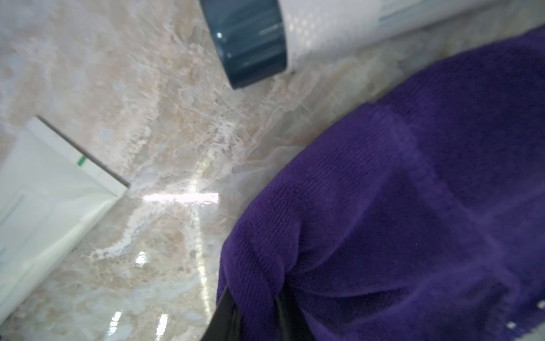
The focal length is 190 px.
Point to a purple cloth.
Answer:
(398, 207)

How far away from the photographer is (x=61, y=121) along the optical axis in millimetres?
89

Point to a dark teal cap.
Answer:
(250, 44)

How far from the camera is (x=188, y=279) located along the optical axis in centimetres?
12.5

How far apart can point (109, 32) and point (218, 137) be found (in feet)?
0.187

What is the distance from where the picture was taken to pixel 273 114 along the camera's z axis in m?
0.087

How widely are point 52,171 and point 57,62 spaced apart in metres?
0.051

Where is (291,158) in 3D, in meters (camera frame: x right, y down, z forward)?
(0.014, -0.006, 0.095)

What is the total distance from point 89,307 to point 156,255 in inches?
2.84

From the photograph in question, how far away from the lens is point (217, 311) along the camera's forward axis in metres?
0.070

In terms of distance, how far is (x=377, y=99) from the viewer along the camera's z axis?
0.274 ft

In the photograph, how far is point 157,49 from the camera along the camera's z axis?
79mm

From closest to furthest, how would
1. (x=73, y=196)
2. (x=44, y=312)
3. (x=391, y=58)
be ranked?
1. (x=391, y=58)
2. (x=73, y=196)
3. (x=44, y=312)

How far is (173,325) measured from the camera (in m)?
0.142

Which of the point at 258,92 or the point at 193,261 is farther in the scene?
the point at 193,261

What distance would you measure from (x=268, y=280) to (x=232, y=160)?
0.053m

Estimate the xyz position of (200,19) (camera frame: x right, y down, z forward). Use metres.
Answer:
(-0.025, -0.056, 0.075)

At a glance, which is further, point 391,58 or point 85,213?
point 85,213

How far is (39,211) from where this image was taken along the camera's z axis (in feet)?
0.348
